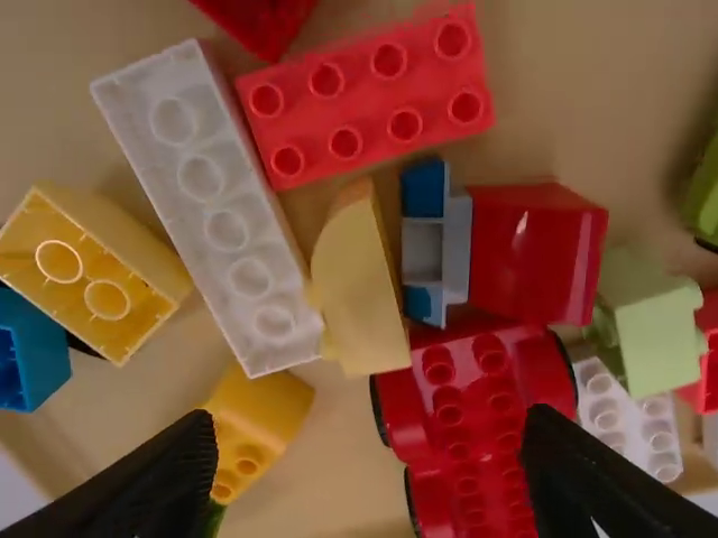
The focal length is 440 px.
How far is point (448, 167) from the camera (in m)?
0.124
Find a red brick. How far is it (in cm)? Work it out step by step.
Position in the image: (365, 100)
Opposite edges: (254, 137), (483, 64)
Size in pixels = √((483 − 254)² + (137 − 64)²) = 240 px
Physical size ≈ 6.4 cm
Distance from the camera = focal length × physical size / size in pixels = 440 × 6.4 / 240 = 11.7 cm
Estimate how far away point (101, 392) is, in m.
0.173
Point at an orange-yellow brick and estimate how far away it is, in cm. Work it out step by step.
Position in the image: (256, 426)
Opposite edges: (204, 403), (281, 456)
Size in pixels = √((281 − 204)² + (456 − 403)²) = 93 px
Physical size ≈ 3.4 cm
Distance from the camera = focal length × physical size / size in pixels = 440 × 3.4 / 93 = 16.1 cm
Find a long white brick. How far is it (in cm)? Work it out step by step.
Position in the image: (208, 202)
Opposite edges: (141, 60), (308, 363)
Size in pixels = √((308 − 141)² + (363 − 60)²) = 346 px
Physical size ≈ 10.1 cm
Distance from the camera = focal length × physical size / size in pixels = 440 × 10.1 / 346 = 12.8 cm
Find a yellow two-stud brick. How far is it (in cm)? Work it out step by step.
Position in the image: (95, 270)
Opposite edges: (52, 319), (129, 217)
Size in pixels = √((129 − 52)² + (319 − 217)²) = 128 px
Physical size ≈ 3.8 cm
Distance from the camera = focal length × physical size / size in pixels = 440 × 3.8 / 128 = 13.1 cm
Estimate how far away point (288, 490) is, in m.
0.190
